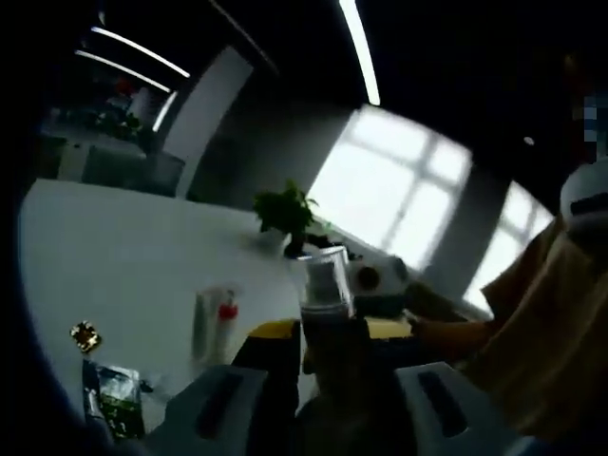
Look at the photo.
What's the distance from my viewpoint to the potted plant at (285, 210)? 1.06 m
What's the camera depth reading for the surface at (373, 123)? 2.32 m
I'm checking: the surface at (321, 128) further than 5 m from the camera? No
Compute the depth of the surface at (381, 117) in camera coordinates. 2.28 m
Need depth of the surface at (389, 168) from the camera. 2.28 m
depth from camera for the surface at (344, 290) 0.10 m
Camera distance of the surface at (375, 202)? 2.33 m
